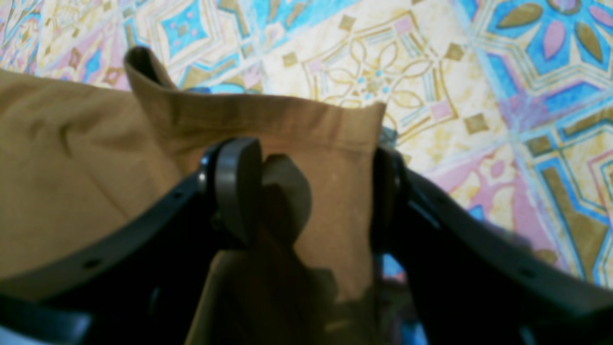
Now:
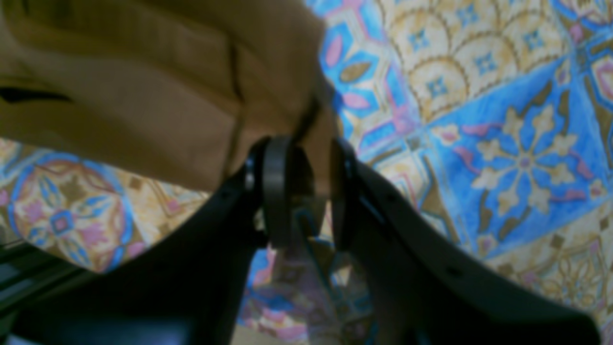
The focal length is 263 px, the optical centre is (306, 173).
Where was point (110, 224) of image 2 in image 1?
out of view
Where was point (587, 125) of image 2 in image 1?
out of view
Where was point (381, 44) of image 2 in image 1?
out of view
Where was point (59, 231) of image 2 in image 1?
out of view
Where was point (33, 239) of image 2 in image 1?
out of view
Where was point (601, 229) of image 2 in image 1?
out of view
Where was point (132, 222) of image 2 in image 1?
out of view
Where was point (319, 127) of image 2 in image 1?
moved
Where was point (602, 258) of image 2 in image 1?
out of view
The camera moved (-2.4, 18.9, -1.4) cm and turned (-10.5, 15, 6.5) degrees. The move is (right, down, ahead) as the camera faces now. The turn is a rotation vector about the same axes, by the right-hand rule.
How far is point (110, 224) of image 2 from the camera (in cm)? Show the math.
Same point in image 1: out of view, so can't triangulate
Estimated depth ≈ 15.9 cm
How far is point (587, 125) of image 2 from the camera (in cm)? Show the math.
Same point in image 1: out of view, so can't triangulate
Estimated depth ≈ 14.6 cm
